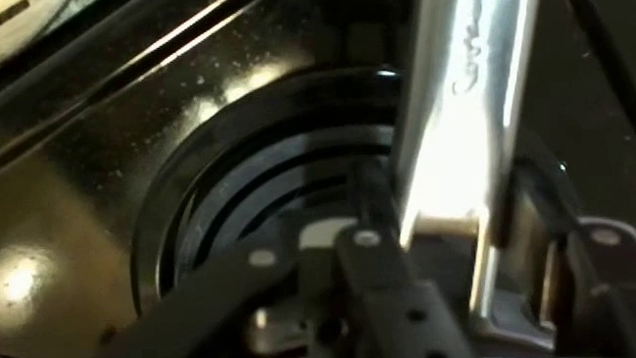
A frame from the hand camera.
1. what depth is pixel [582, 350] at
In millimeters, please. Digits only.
118
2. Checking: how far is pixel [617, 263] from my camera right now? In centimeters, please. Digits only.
11.9
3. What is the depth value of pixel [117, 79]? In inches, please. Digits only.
10.0
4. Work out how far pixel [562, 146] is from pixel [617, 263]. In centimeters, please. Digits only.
16.2
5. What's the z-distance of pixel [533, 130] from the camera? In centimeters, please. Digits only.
27.0
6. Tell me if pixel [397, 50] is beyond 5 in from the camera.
Yes
